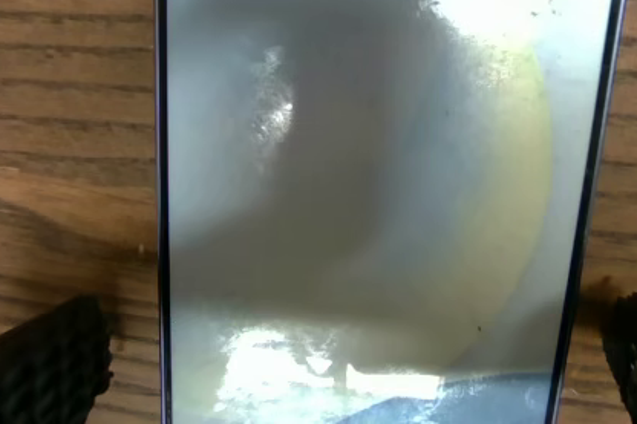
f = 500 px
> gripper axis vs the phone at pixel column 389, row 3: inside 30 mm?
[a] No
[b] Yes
a
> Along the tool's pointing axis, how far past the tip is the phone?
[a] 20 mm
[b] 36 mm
a
